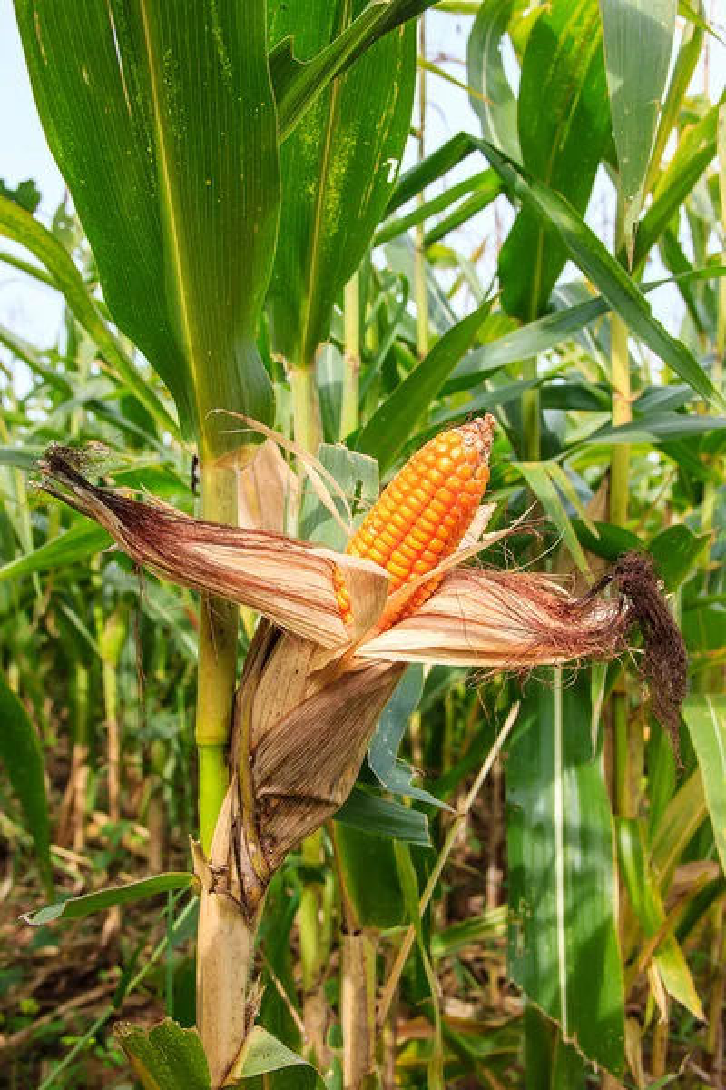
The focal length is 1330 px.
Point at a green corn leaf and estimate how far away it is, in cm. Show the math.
Position in the image: (563, 871)
Edge pixels: (549, 674), (581, 1052)
Span in pixels = √((581 - 549)² + (1052 - 674)²) = 379 px
Real span ≈ 34.8 cm
Distance from the camera = focal length · real span / span in pixels = 1330 · 34.8 / 379 = 122.1 cm
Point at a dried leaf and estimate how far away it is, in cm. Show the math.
Position in the image: (231, 560)
Edge pixels: (46, 487), (376, 614)
Span in pixels = √((376 - 46)² + (614 - 487)²) = 354 px
Real span ≈ 21.7 cm
Distance from the camera = focal length · real span / span in pixels = 1330 · 21.7 / 354 = 81.5 cm
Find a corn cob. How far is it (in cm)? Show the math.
Position in the image: (425, 511)
Edge pixels: (347, 622), (490, 416)
Span in pixels = √((490 - 347)² + (622 - 416)²) = 251 px
Real span ≈ 15.6 cm
Distance from the camera = focal length · real span / span in pixels = 1330 · 15.6 / 251 = 82.7 cm
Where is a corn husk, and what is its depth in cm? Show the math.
Position in the image: (369, 656)
Edge pixels: (48, 487), (679, 651)
Span in pixels = √((679 - 48)² + (651 - 487)²) = 652 px
Real span ≈ 41.9 cm
Distance from the camera = focal length · real span / span in pixels = 1330 · 41.9 / 652 = 85.5 cm
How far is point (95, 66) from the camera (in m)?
0.77
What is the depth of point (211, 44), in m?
0.76
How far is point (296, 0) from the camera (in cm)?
88.3
